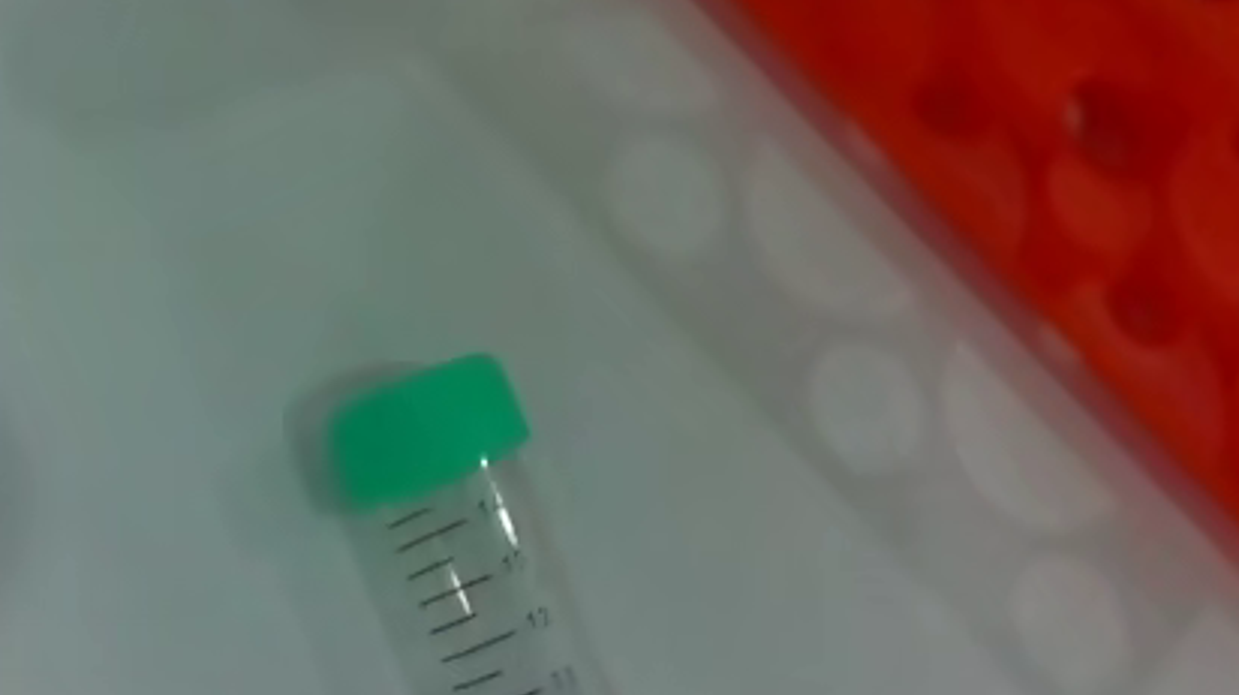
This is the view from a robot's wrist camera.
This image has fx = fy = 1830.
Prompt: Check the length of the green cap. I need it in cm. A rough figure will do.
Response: 2 centimetres

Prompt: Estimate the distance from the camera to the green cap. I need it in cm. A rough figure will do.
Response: 19 centimetres

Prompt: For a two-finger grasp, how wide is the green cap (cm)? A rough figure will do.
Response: 1 centimetre

